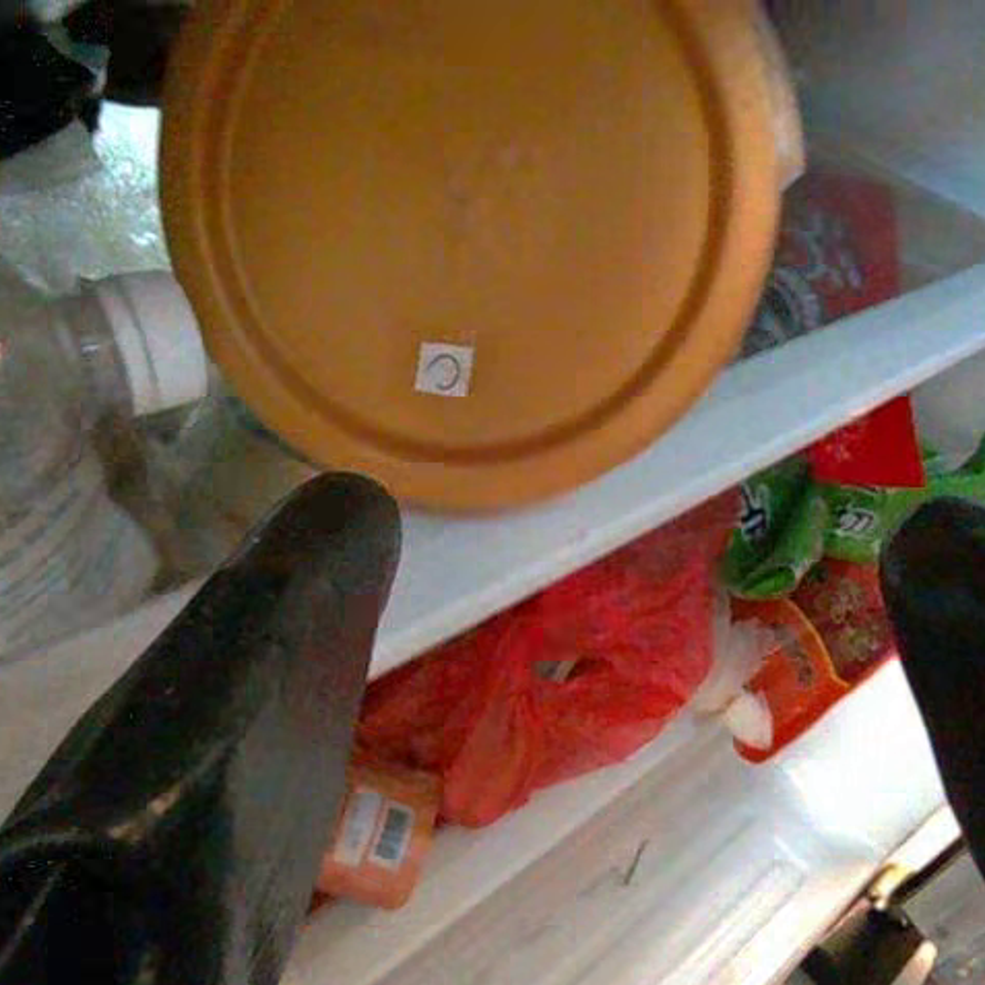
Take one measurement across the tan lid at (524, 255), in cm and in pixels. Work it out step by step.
Real size: about 11.4 cm
Edge pixels: (174, 255), (769, 255)
Apparent size = 769 - 174 = 595 px
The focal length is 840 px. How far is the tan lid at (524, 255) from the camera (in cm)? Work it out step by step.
Depth = focal length * real size / apparent size = 840 * 11.4 / 595 = 16.1 cm
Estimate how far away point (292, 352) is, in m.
0.169
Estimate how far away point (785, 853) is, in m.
0.676
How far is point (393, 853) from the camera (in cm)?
30.5
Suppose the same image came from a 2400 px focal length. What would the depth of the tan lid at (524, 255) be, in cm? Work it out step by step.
Depth = focal length * real size / apparent size = 2400 * 11.4 / 595 = 46.0 cm
